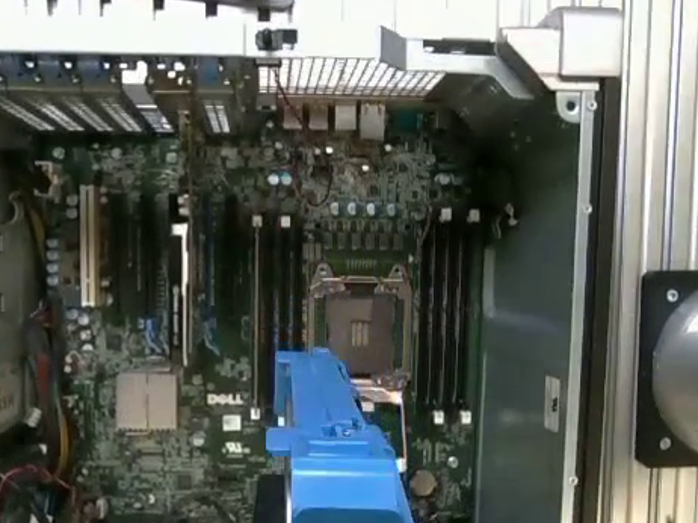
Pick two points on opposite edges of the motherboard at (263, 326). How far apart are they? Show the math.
Real size ≈ 30.5 cm
Endpoints: (65, 337), (477, 316)
Size in pixels = √((477 - 65)² + (337 - 316)²) = 413 px
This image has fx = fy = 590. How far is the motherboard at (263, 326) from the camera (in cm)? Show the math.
Depth = focal length × real size / size in pixels = 590 × 30.5 / 413 = 43.6 cm
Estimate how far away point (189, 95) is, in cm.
32.6
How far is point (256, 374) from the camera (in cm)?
43.7
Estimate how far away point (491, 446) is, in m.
0.428
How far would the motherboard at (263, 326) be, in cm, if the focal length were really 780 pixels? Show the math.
Depth = focal length × real size / size in pixels = 780 × 30.5 / 413 = 57.6 cm
